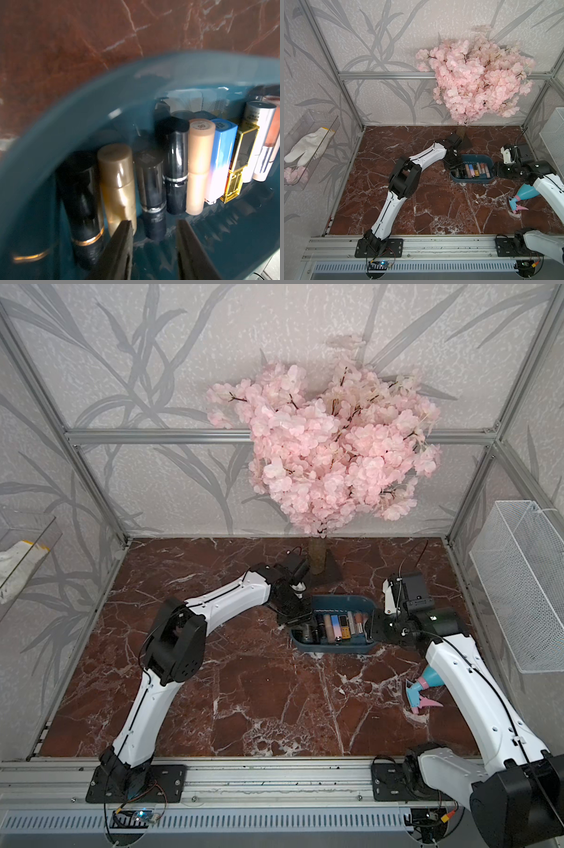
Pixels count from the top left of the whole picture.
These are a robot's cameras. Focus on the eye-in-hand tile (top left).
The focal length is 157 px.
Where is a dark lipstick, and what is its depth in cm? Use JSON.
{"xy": [152, 194], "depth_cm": 11.0}
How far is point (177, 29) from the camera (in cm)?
9.2
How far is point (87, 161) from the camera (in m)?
0.081
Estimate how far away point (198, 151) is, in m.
0.115
